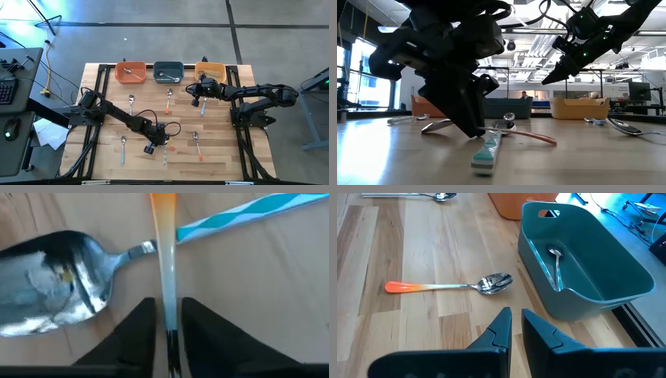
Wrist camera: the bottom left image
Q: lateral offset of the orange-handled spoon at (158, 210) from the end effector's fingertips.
Left 0.6 cm
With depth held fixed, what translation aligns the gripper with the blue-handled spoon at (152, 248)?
Left 0.7 cm and up 2.5 cm
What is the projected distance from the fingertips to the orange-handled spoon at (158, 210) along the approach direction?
Roughly 0.9 cm
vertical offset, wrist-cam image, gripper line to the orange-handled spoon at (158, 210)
Up 3.9 cm
